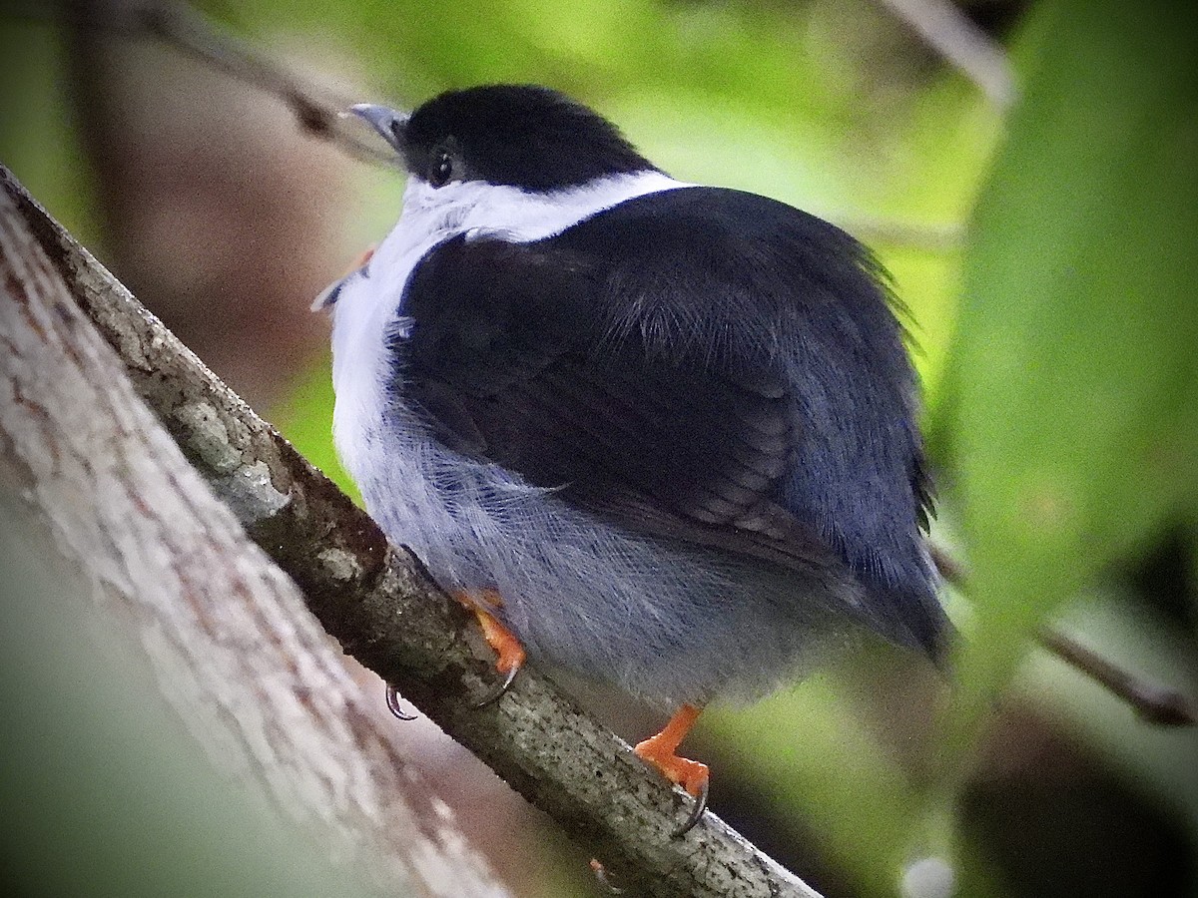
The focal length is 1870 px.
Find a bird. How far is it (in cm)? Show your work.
Position in the image: (633, 413)
Opposite edges: (357, 108), (926, 653)
Apparent size = √((926 - 357)² + (653 - 108)²) = 788 px
True size ≈ 8.8 cm
Depth = focal length × true size / apparent size = 1870 × 8.8 / 788 = 20.9 cm
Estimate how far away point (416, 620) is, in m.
0.194
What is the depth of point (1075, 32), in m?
0.152
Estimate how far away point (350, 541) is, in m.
0.188
